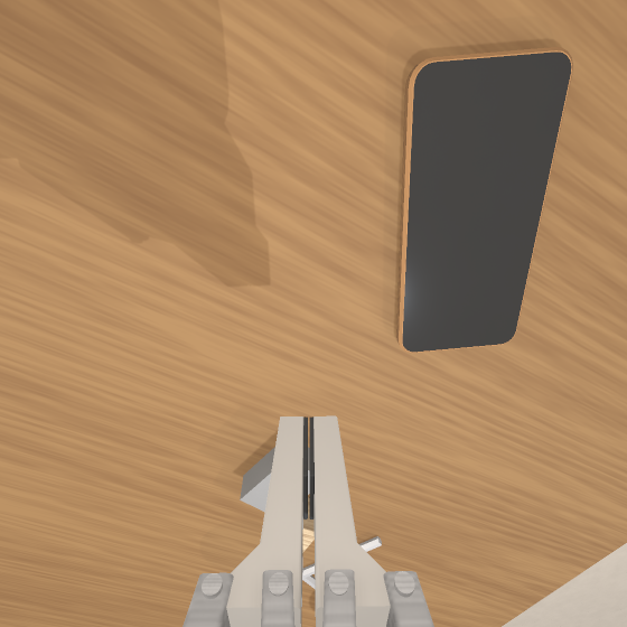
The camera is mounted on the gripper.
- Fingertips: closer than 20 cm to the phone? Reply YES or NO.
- YES
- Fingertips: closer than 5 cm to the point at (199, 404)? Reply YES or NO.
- NO
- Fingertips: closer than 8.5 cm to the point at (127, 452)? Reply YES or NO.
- NO
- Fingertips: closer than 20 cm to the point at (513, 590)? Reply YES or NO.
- NO
